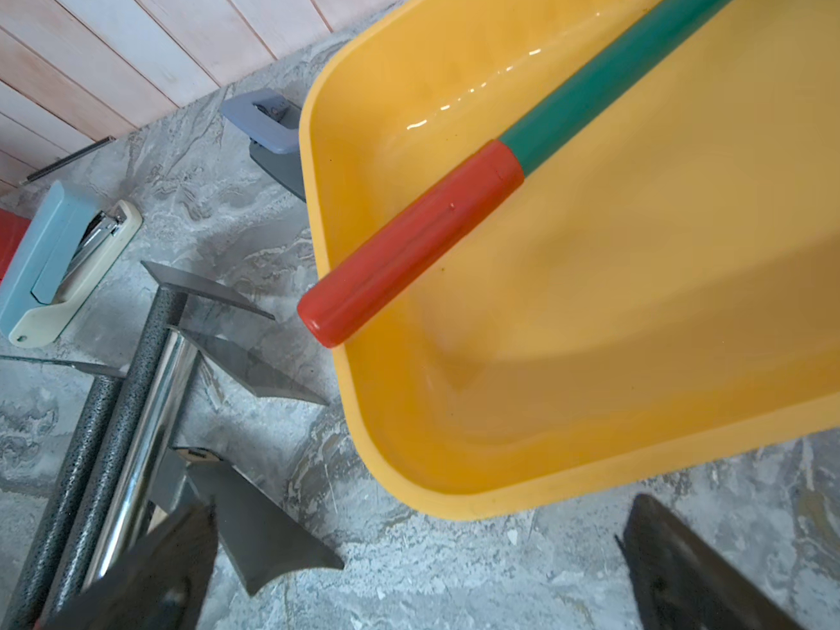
1. If the gripper needs to reach the green shaft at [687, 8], does it go right or left from the camera's viewpoint?
(A) left
(B) right
B
2. Which way would you flick the red handle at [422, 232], right or left from the camera's view, to shrink its gap to the green shaft?
(A) right
(B) left
A
3. Measuring distance in pixels from the image's bottom edge, which of the red handle or the green shaft is closer?
(A) the green shaft
(B) the red handle
B
